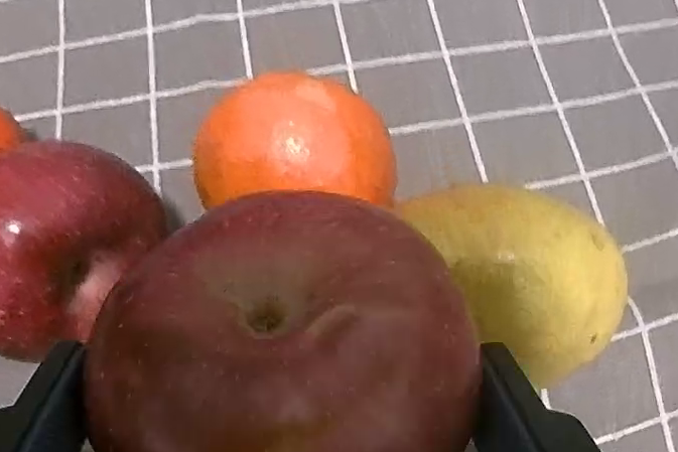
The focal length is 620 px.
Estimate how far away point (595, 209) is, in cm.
21.2
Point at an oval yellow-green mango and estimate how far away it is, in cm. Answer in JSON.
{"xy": [543, 281], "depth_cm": 14.6}
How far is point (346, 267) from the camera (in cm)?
9.9
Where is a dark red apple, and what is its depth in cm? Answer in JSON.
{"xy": [285, 362], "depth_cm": 8.7}
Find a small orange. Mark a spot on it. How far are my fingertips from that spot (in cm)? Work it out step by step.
Where the fingertips would meet: at (284, 366), depth ≈ 12.9 cm
Small orange: at (280, 131), depth ≈ 17.5 cm
Ahead = object depth - fingertip depth = 17.5 - 12.9 = 4.6 cm
Right of the fingertips ≈ -0.1 cm
Down from the fingertips ≈ -5.4 cm
Distance = √(ahead² + right² + down²) = √(4.6² + (-0.1)² + (-5.4)²) = 7.1 cm
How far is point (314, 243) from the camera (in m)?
0.102
